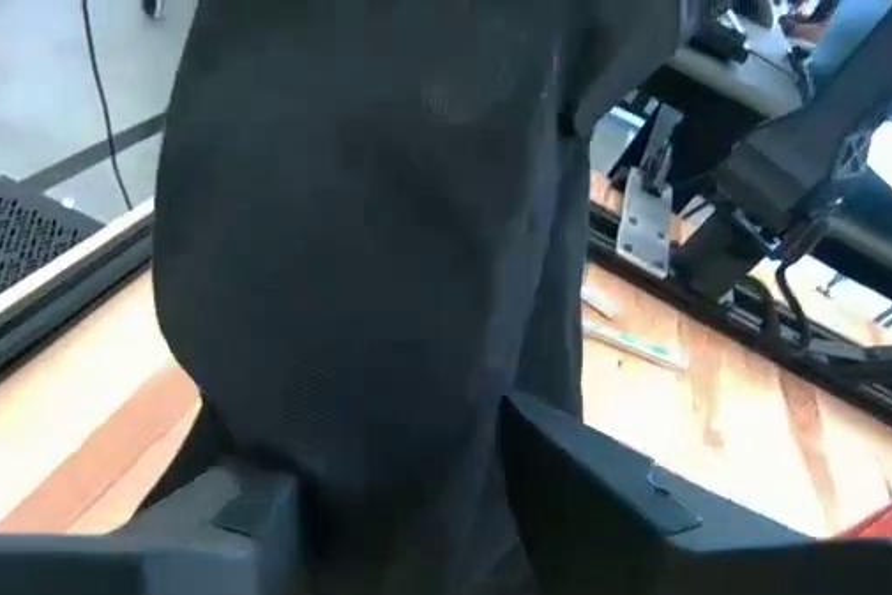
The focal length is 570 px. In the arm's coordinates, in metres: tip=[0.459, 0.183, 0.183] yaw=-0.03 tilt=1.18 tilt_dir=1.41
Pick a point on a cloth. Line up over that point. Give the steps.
Cloth: at (382, 281)
Going straight down, the gripper lands at: (421, 423)
Offset right in the image ≈ -0.015 m
Offset up in the image ≈ 0.008 m
Image right, in the arm's axes = (cos(yaw), sin(yaw)) = (cos(-0.03), sin(-0.03)) = (1.000, -0.030)
Image up, in the arm's axes = (-sin(yaw), cos(yaw)) = (0.030, 1.000)
Move = offset right * image right + offset up * image up = -0.015 * (1.000, -0.030) + 0.008 * (0.030, 1.000) = (-0.015, 0.008) m
New position = tip + move = (0.459, 0.183) + (-0.015, 0.008) = (0.444, 0.191) m
Distance to move = sqrt((-0.015)^2 + 0.008^2) = 0.017 m
Lined up already (within 0.02 m)? 0.017 < 0.02, so yes
